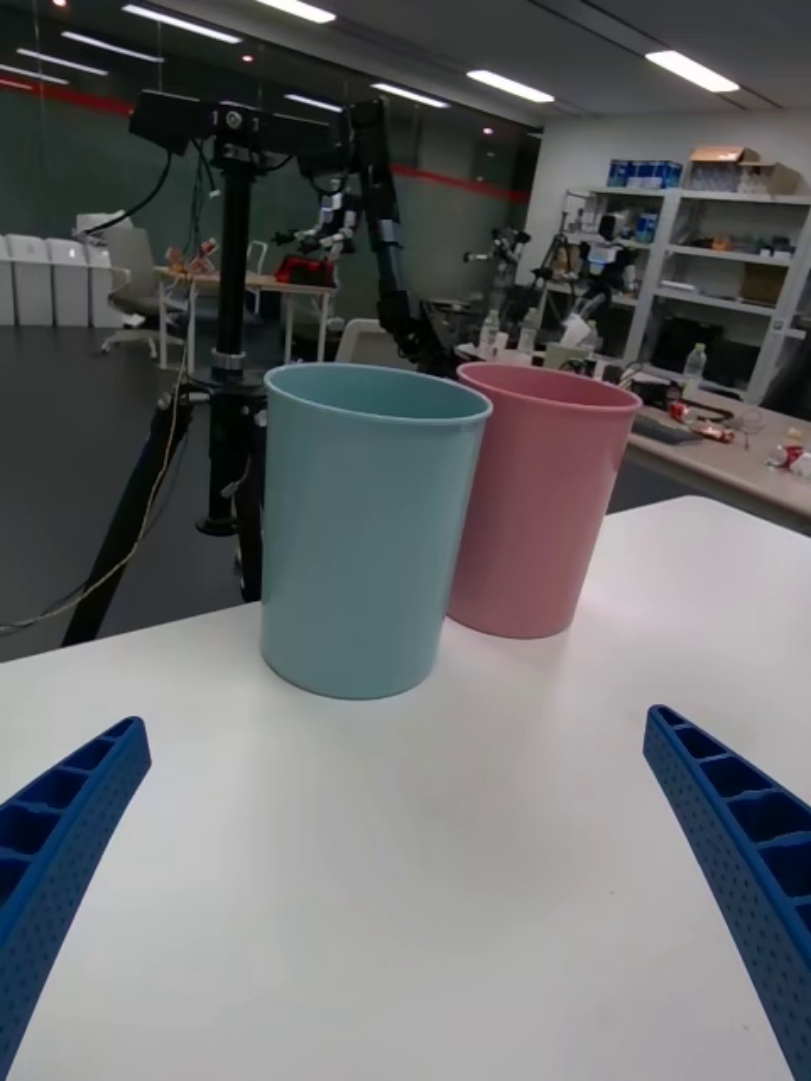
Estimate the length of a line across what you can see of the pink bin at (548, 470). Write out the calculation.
Physical size ≈ 26.3 cm
Edge pixels: (525, 637), (550, 371)
Size in pixels = √((550 - 525)² + (637 - 371)²) = 267 px
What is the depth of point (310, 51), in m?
6.253
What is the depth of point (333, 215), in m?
5.746
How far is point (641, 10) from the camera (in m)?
4.648
